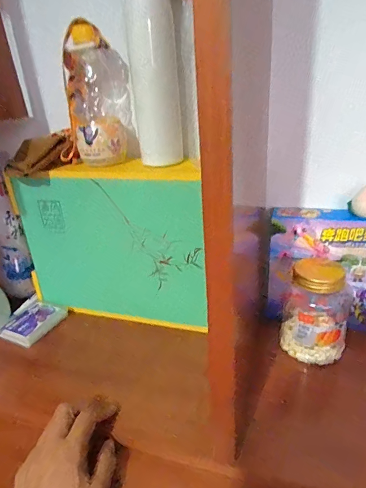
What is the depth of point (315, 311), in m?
0.436
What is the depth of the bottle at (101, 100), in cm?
48.6
